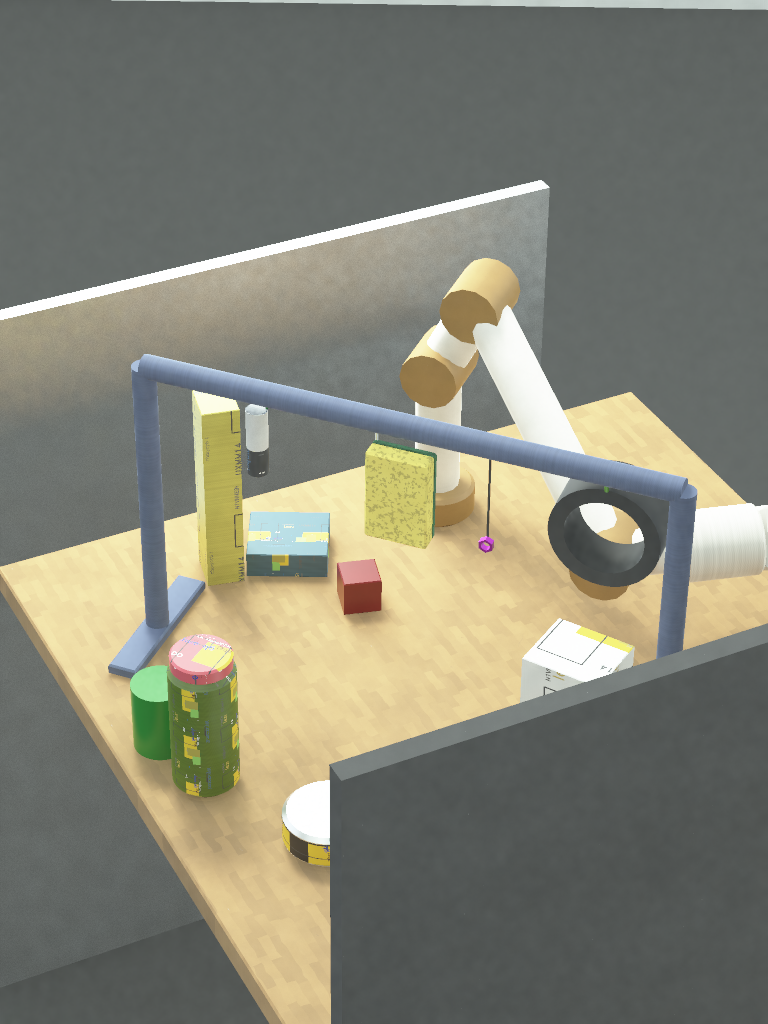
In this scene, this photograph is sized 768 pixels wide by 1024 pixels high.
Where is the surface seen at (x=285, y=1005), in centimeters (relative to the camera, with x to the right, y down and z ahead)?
(-8.4, 41.9, 224.2)

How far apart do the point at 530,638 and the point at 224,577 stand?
1.059 ft

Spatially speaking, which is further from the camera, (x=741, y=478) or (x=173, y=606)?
(x=741, y=478)

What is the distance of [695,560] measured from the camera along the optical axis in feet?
8.423

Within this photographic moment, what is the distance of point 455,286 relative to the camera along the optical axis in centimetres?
263.7

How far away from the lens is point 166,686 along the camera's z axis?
247.2 cm

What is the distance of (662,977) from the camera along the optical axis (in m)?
2.202

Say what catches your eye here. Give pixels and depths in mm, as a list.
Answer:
- cylinder [151, 713]: 2462 mm

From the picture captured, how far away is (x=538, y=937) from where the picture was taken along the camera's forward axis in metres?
2.098

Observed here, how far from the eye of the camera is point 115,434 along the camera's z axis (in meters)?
2.999

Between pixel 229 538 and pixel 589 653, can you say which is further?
pixel 229 538

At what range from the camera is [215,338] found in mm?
2991

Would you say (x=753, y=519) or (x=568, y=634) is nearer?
(x=568, y=634)

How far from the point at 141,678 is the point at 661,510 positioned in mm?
515

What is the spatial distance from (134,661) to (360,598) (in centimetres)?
24.0

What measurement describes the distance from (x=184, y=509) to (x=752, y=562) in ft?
2.610

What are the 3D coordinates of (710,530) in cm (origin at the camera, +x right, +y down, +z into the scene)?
(31.7, 1.8, 256.9)

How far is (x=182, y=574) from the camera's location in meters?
2.731
